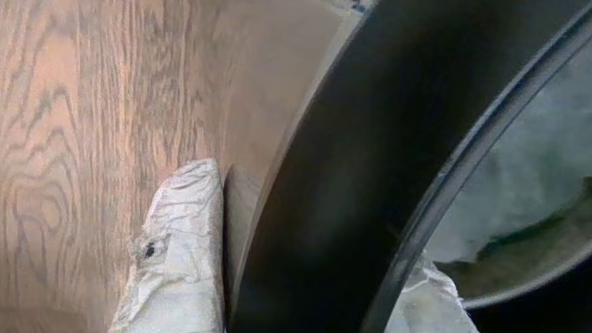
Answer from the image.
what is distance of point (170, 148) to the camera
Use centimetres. 56.0 centimetres
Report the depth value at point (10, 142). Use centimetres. 54.8 centimetres
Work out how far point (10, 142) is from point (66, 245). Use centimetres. 12.1 centimetres
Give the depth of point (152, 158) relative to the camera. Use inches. 22.1 inches
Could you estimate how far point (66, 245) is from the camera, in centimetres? 57.8 centimetres
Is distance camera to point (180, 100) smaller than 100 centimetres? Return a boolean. true
